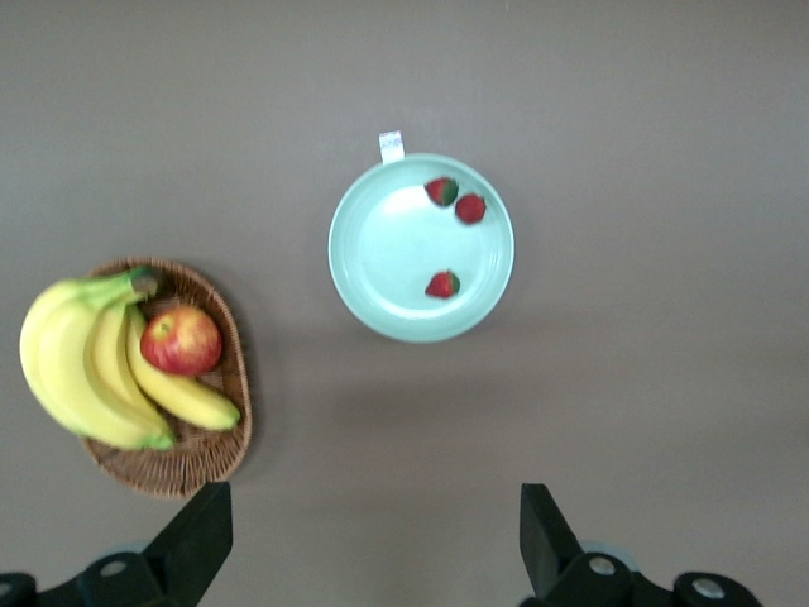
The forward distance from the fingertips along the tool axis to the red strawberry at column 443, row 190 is 36.5 centimetres.
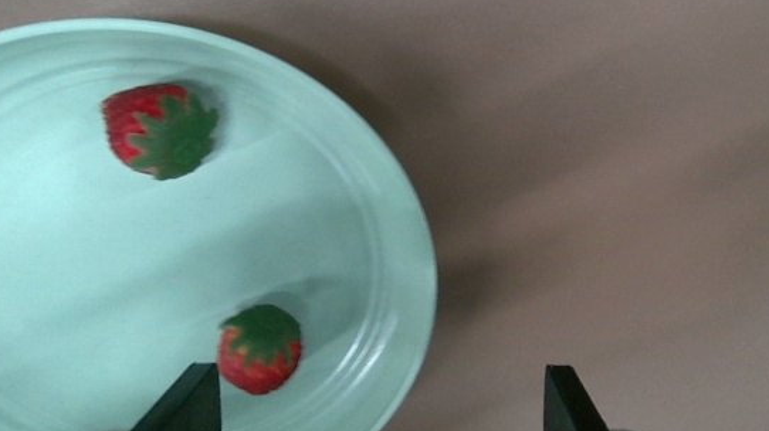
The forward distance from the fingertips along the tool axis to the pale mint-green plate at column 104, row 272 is 4.0 centimetres.
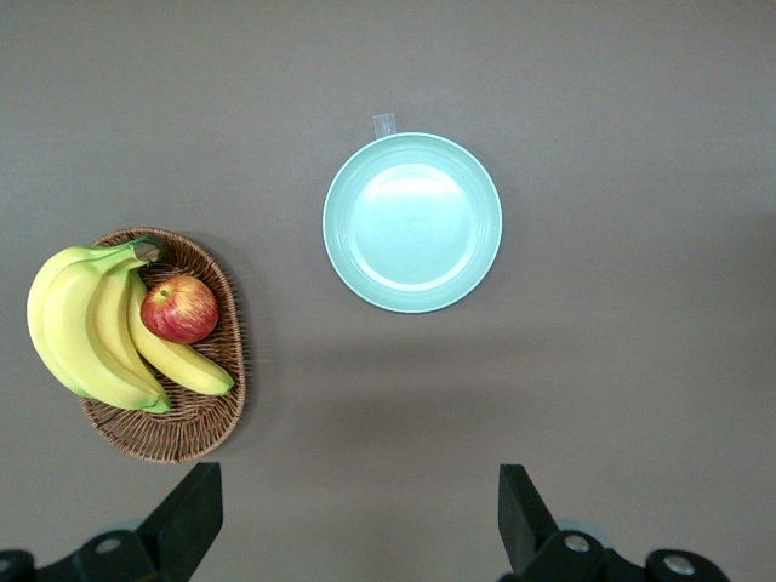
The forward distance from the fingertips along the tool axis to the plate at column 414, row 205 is 38.4 centimetres.
